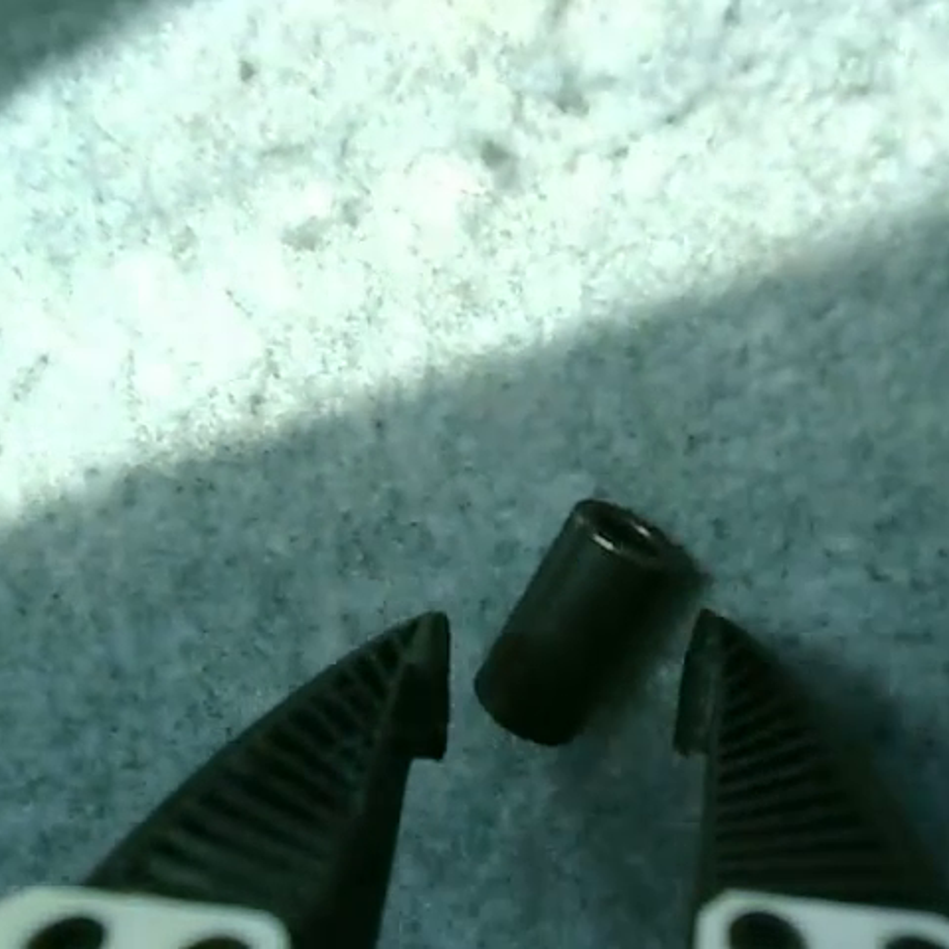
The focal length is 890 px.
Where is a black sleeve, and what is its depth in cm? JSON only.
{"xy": [580, 617], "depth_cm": 12.5}
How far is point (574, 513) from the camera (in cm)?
12.7
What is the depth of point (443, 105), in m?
0.130
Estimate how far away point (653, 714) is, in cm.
14.1
